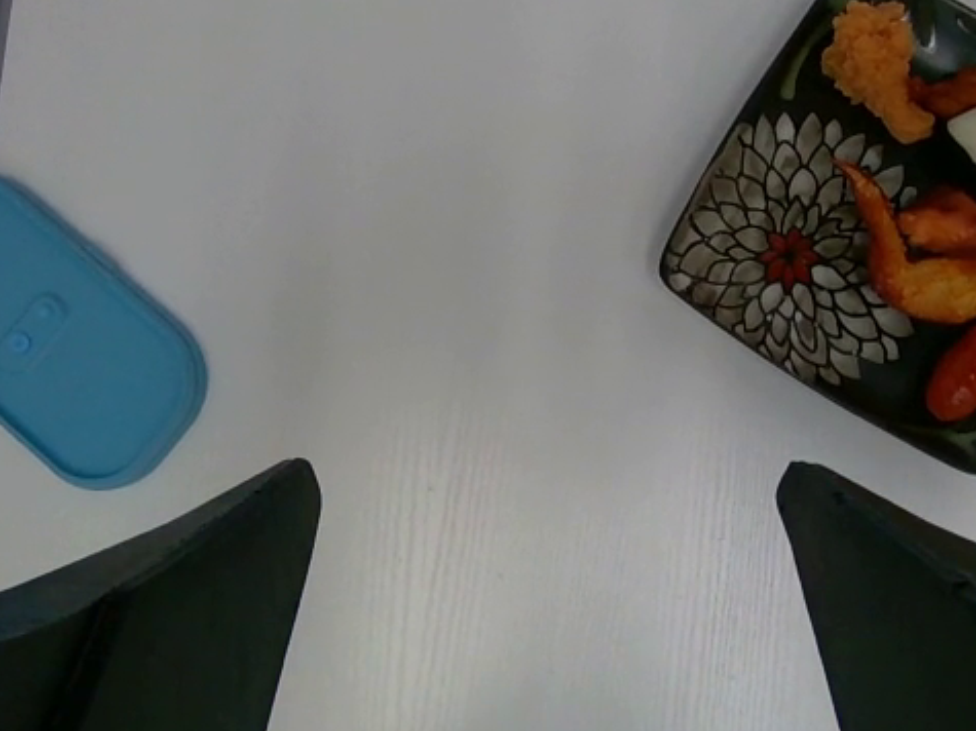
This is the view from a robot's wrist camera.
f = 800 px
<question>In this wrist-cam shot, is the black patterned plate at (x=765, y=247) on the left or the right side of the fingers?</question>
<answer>Right.</answer>
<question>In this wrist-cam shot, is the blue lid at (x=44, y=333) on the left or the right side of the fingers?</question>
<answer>Left.</answer>
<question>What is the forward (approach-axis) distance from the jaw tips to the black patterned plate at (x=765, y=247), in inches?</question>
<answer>8.9 in.</answer>
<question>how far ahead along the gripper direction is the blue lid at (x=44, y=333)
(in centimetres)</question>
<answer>20.7 cm.</answer>
